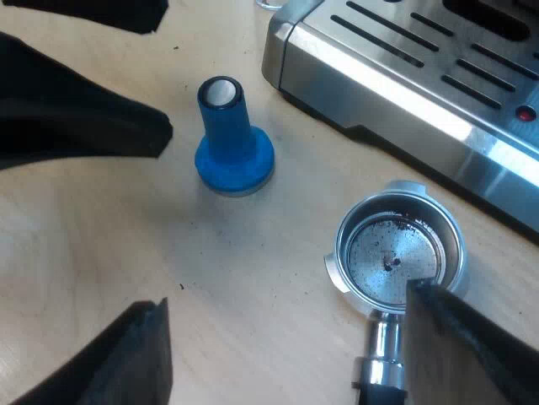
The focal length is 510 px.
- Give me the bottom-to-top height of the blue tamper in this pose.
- approx. 70 mm
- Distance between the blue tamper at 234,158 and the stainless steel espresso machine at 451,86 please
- approx. 130 mm
